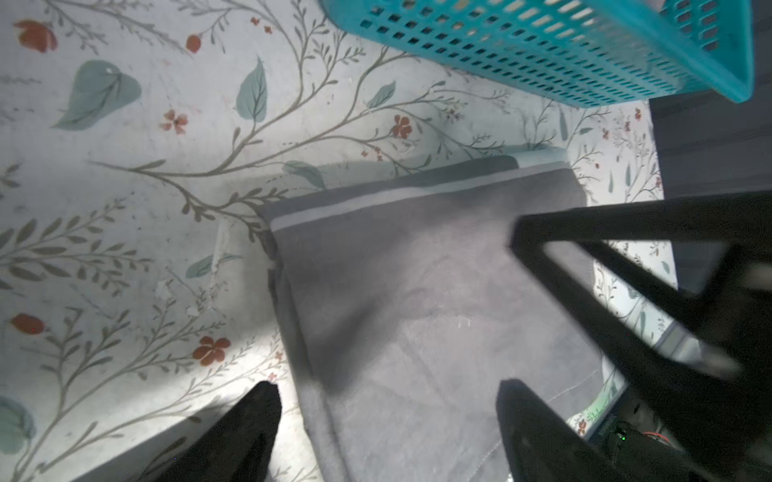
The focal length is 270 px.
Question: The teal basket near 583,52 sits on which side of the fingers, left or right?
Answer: Right.

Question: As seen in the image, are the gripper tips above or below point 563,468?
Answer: Above.

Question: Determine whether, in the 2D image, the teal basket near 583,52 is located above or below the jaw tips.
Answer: Above.

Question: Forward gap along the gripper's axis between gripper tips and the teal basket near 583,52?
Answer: Around 137 mm.

